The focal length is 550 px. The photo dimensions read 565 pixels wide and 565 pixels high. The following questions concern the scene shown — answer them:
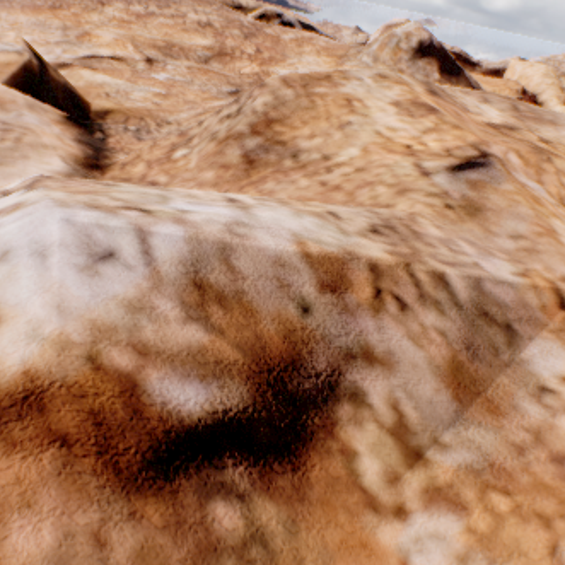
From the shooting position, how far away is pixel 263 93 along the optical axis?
7.32m

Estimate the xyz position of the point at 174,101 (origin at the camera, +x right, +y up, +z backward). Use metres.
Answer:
(-2.58, 4.30, -12.61)

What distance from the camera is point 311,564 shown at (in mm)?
2663

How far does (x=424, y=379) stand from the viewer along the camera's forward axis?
11.8 feet

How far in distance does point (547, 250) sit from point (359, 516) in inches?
124

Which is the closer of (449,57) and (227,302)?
(227,302)

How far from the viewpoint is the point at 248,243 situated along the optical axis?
3.50 metres

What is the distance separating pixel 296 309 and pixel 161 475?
1.33 metres

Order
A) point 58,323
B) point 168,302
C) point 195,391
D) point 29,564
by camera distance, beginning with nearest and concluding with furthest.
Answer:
point 29,564 → point 58,323 → point 195,391 → point 168,302

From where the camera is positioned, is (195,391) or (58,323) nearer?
(58,323)

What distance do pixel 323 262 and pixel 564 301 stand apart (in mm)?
2061

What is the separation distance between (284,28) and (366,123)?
872 inches

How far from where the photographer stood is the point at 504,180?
5.93m

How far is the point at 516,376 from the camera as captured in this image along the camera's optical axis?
385cm

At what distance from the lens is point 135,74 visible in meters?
15.7

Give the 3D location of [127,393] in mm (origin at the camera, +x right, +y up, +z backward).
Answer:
(-776, -544, -2666)

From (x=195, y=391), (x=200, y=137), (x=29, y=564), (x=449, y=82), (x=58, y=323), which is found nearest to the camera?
(x=29, y=564)

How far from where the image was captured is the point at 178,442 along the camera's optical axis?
2.66m

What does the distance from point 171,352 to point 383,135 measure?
4.65 m

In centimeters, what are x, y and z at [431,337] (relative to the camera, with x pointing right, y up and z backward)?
(98, -36, -376)

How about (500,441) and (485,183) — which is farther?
(485,183)

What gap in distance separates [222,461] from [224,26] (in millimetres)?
24091

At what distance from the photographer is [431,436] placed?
11.3 ft
